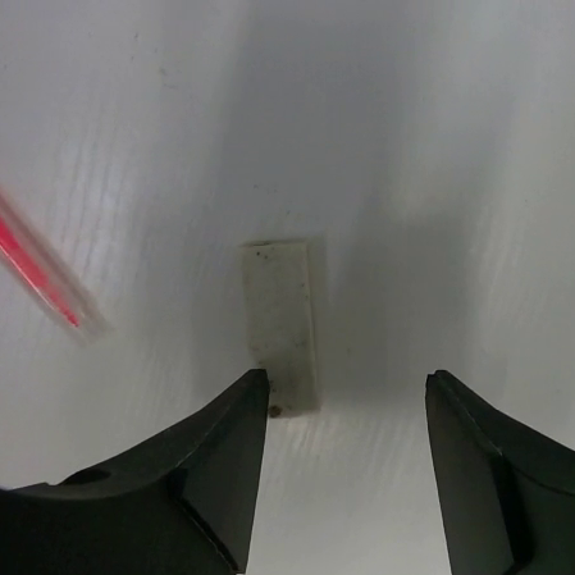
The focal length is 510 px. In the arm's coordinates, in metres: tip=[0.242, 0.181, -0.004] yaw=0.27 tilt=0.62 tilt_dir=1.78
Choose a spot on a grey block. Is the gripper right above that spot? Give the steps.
Grey block: at (282, 325)
Spot straight below the gripper: (344, 368)
Offset right in the picture: about -0.019 m
Offset up in the picture: about 0.017 m
Picture right, in the arm's axes = (cos(yaw), sin(yaw)) = (cos(0.27), sin(0.27)) = (0.964, 0.267)
Picture up, in the arm's axes = (-sin(yaw), cos(yaw)) = (-0.267, 0.964)
Move = offset right * picture right + offset up * picture up = -0.019 * (0.964, 0.267) + 0.017 * (-0.267, 0.964) = (-0.023, 0.011) m
New position = tip + move = (0.242, 0.181) + (-0.023, 0.011) = (0.219, 0.192) m
Distance to move = sqrt((-0.023)^2 + 0.011^2) = 0.025 m
Lined up (within 0.02 m)? 0.025 >= 0.02, so no
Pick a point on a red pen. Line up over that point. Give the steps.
Red pen: at (14, 243)
Spot straight below the gripper: (344, 368)
Offset right in the picture: about -0.096 m
Offset up in the picture: about 0.041 m
Picture right, in the arm's axes = (cos(yaw), sin(yaw)) = (cos(0.27), sin(0.27)) = (0.964, 0.267)
Picture up, in the arm's axes = (-sin(yaw), cos(yaw)) = (-0.267, 0.964)
Move = offset right * picture right + offset up * picture up = -0.096 * (0.964, 0.267) + 0.041 * (-0.267, 0.964) = (-0.103, 0.014) m
New position = tip + move = (0.242, 0.181) + (-0.103, 0.014) = (0.139, 0.195) m
Distance to move = sqrt((-0.103)^2 + 0.014^2) = 0.104 m
Lined up already (within 0.02 m)? 0.104 >= 0.02, so no
